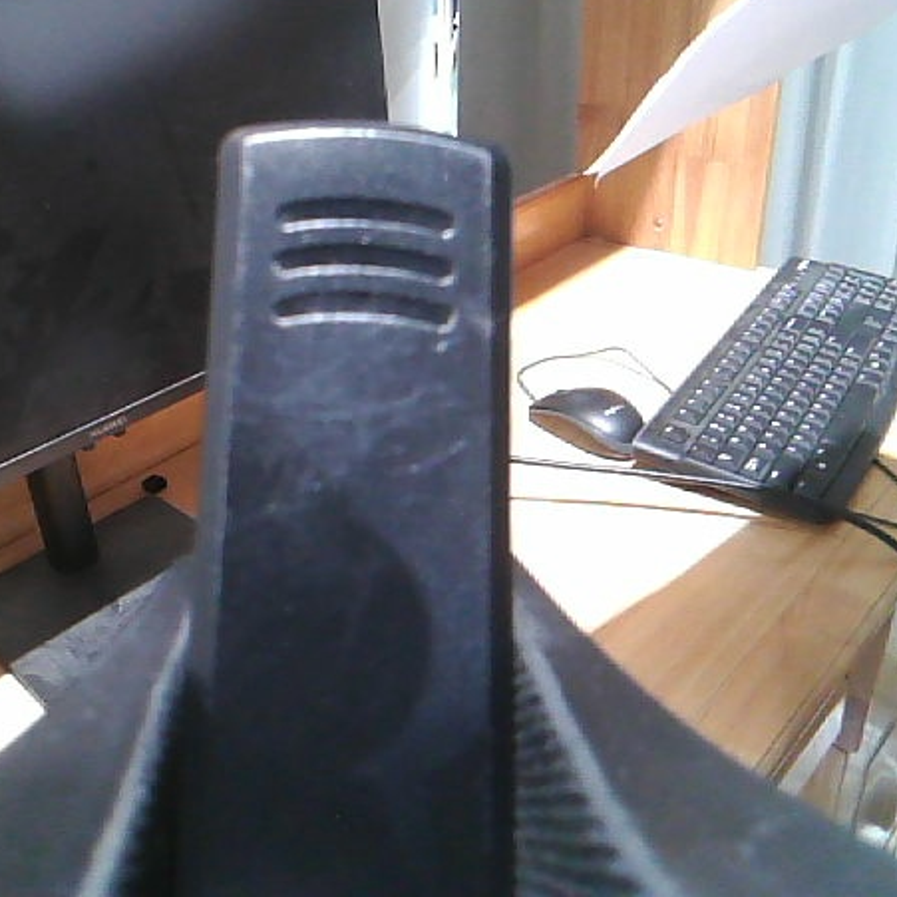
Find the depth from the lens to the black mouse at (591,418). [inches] It's 31.6 in away.
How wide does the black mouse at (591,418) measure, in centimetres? About 5.5 cm across.
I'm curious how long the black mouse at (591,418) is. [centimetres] About 8.2 cm.
